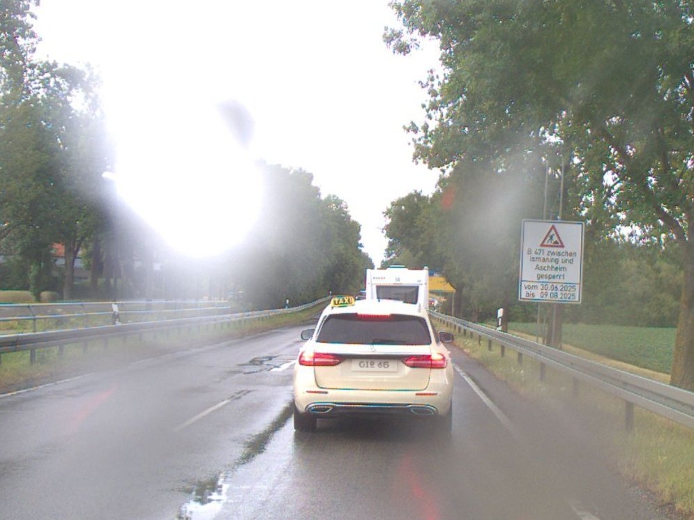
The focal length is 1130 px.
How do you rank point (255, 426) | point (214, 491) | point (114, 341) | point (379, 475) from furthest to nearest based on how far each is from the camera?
point (114, 341) → point (255, 426) → point (379, 475) → point (214, 491)

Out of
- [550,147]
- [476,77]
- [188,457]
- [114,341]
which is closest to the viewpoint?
[188,457]

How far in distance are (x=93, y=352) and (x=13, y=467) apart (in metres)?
17.5

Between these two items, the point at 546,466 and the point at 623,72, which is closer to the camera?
the point at 546,466

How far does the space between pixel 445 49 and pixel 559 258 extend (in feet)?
55.3

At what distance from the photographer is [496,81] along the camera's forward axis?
735 inches

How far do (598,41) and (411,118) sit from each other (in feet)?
85.6

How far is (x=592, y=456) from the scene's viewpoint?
35.9 ft

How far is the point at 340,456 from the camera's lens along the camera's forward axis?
1116cm

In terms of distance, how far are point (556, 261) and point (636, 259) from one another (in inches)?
199

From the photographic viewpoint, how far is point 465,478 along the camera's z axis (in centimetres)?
966

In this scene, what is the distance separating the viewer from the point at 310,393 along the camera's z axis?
12092 mm

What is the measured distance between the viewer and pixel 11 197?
6155 centimetres

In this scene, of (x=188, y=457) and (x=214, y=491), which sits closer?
(x=214, y=491)

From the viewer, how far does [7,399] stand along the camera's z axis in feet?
56.8

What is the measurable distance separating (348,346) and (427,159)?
2969cm

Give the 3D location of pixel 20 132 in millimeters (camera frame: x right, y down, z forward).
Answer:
(-18158, -6777, 64817)

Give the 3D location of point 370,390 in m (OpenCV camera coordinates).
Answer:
(0.25, 1.33, 12.08)

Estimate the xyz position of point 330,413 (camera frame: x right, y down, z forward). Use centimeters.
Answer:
(-17, 157, 1207)

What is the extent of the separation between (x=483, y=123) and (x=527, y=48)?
267cm

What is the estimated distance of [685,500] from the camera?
8.01 m

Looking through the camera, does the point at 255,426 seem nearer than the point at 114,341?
Yes

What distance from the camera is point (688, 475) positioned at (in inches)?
365
